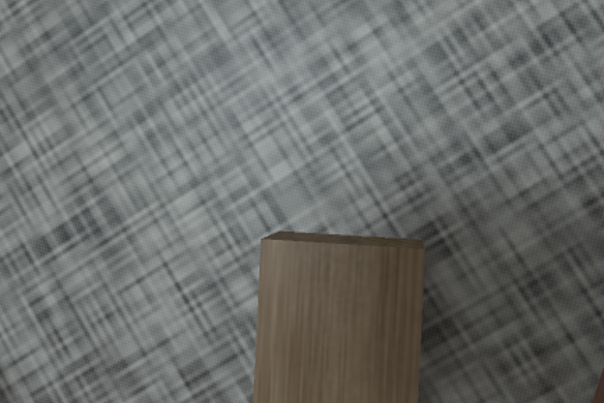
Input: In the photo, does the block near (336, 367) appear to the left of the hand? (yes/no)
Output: No
